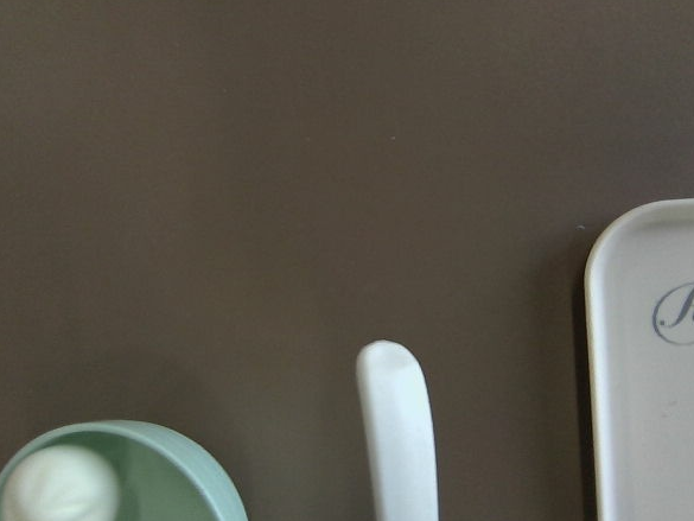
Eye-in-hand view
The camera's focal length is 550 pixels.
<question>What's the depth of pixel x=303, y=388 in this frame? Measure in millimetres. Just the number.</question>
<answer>281</answer>
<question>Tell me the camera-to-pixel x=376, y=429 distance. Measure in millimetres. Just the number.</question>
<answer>132</answer>
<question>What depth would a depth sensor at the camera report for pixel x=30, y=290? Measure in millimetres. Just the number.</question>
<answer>322</answer>
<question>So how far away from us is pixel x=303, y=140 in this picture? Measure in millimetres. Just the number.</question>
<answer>280</answer>
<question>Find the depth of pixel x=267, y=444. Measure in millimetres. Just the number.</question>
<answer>285</answer>
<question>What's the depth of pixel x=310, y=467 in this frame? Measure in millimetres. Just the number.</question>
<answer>280</answer>
